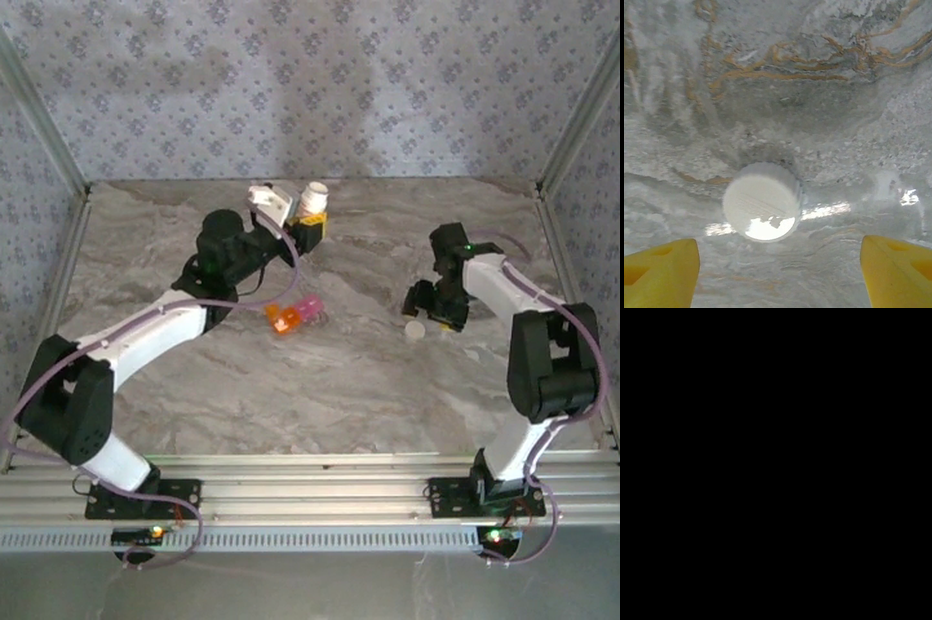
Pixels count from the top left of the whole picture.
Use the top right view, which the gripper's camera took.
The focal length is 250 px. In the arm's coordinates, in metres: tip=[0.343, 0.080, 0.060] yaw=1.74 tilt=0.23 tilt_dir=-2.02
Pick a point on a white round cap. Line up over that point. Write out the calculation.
White round cap: at (762, 201)
Going straight down, the gripper lands at: (791, 207)
Error right in the picture: about -0.015 m
Error up in the picture: about 0.002 m
Picture right, in the arm's axes = (cos(yaw), sin(yaw)) = (cos(1.74), sin(1.74)) = (-0.168, 0.986)
Picture up, in the arm's axes = (-sin(yaw), cos(yaw)) = (-0.986, -0.168)
Move = error right * picture right + error up * picture up = -0.015 * (-0.168, 0.986) + 0.002 * (-0.986, -0.168) = (0.001, -0.015) m
New position = tip + move = (0.343, 0.080) + (0.001, -0.015) = (0.344, 0.065) m
Length of the move = sqrt(0.001^2 + (-0.015)^2) = 0.015 m
Already lined up (within 0.02 m)? 0.015 < 0.02, so yes
